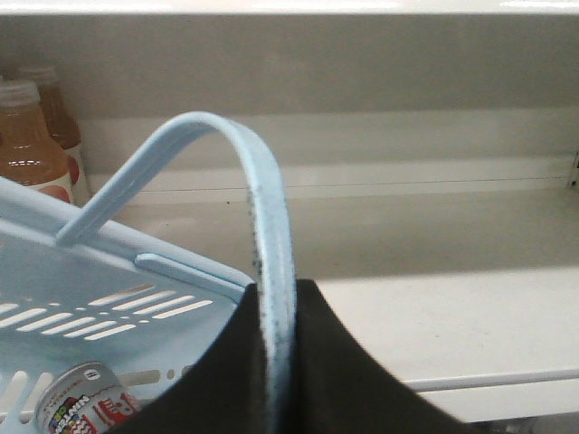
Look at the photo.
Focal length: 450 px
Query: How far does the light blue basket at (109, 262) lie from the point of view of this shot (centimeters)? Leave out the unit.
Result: 21.1
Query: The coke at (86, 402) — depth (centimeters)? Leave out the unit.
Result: 26.6
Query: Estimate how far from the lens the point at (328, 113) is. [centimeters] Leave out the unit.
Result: 60.7
